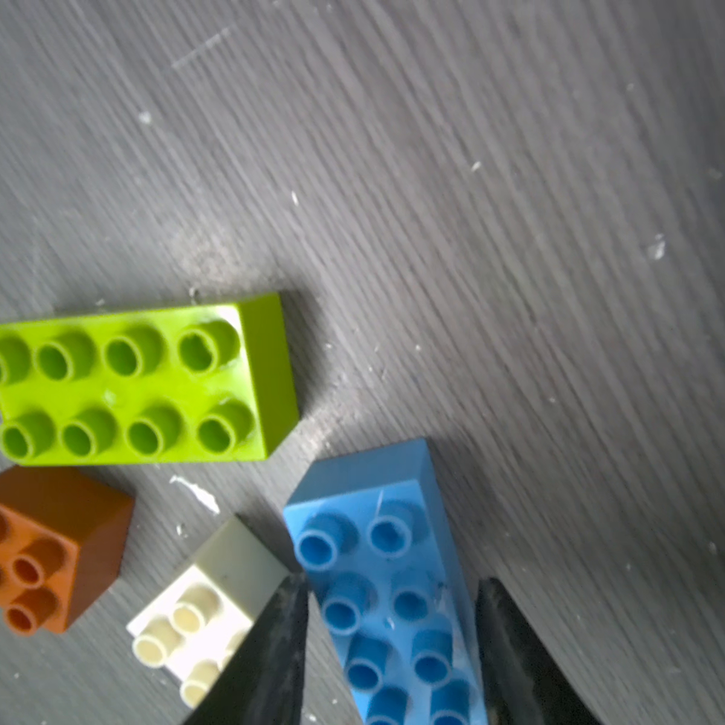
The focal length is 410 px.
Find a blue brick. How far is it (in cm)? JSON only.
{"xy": [367, 524], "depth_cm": 8.3}
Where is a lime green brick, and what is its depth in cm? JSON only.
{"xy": [157, 383], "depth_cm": 8.2}
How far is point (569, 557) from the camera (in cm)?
10.1
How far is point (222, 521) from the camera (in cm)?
11.3
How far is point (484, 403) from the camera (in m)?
0.094
